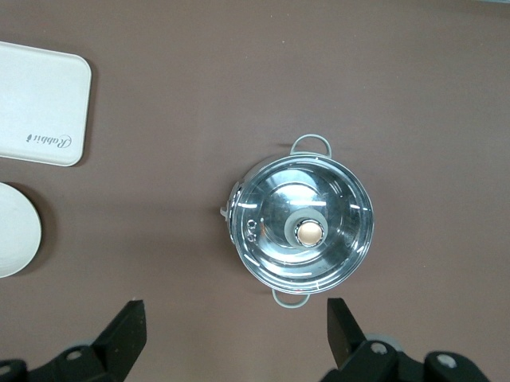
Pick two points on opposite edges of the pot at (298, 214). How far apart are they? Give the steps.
True size ≈ 24.9 cm
Opposite edges: (242, 261), (360, 183)
Size in pixels = sqrt((360 - 242)^2 + (261 - 183)^2) = 141 px
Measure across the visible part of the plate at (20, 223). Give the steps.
True size ≈ 15.8 cm
Opposite edges: (20, 192), (20, 270)
Size in pixels = 270 - 192 = 78 px
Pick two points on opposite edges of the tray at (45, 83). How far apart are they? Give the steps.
True size ≈ 21.9 cm
Opposite edges: (34, 161), (46, 50)
Size in pixels = sqrt((46 - 34)^2 + (161 - 50)^2) = 112 px
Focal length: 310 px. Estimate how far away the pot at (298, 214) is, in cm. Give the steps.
Depth = focal length * true size / size in pixels = 310 * 24.9 / 141 = 54.7 cm
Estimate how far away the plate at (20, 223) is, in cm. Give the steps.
Depth = focal length * true size / size in pixels = 310 * 15.8 / 78 = 62.8 cm
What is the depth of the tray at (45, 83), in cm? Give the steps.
Depth = focal length * true size / size in pixels = 310 * 21.9 / 112 = 60.6 cm
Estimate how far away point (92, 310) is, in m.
0.657
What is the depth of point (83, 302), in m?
0.654
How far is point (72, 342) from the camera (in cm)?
66.2
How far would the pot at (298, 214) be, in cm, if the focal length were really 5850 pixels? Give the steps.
Depth = focal length * true size / size in pixels = 5850 * 24.9 / 141 = 1033.1 cm
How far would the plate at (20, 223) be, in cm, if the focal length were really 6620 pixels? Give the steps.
Depth = focal length * true size / size in pixels = 6620 * 15.8 / 78 = 1341.0 cm
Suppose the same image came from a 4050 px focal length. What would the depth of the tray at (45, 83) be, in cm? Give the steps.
Depth = focal length * true size / size in pixels = 4050 * 21.9 / 112 = 791.9 cm
